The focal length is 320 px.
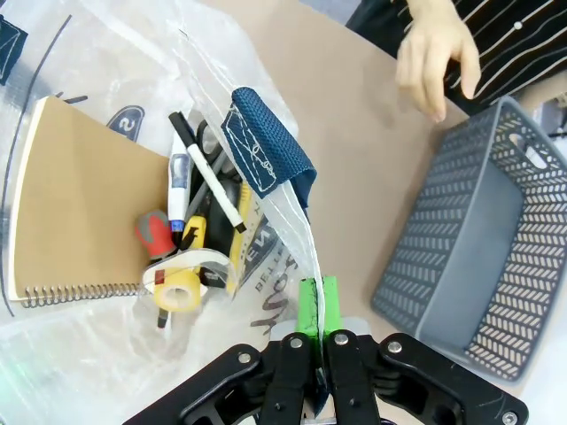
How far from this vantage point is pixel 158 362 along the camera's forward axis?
1.126 feet

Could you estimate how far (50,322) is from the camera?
330 mm

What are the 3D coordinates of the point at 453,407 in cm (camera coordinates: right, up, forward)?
(4.9, -5.3, 7.1)

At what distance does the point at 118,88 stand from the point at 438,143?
42.5cm

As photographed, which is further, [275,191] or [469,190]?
[469,190]

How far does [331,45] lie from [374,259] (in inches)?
11.18

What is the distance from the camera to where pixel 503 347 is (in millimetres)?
328

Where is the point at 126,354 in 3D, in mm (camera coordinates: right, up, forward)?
(-185, -161, 340)

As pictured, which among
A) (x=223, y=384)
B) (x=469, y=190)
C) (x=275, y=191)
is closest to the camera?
(x=223, y=384)

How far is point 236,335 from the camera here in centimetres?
33.6

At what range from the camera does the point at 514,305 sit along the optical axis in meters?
0.345

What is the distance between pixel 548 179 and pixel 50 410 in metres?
0.783

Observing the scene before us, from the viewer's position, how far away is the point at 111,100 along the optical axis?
350 millimetres

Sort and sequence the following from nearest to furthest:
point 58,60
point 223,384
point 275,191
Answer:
point 223,384 < point 275,191 < point 58,60

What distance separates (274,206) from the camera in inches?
5.74

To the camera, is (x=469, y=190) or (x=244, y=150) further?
(x=469, y=190)

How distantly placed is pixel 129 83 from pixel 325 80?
0.249 meters

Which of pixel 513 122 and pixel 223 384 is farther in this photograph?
pixel 513 122

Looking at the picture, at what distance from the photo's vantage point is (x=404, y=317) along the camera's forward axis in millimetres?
281

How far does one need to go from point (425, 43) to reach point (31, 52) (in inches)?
21.16

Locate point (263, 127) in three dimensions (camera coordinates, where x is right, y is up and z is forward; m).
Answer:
(-0.007, 0.042, 0.138)

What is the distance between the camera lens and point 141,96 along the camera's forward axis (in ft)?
1.164

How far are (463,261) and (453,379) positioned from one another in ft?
1.208
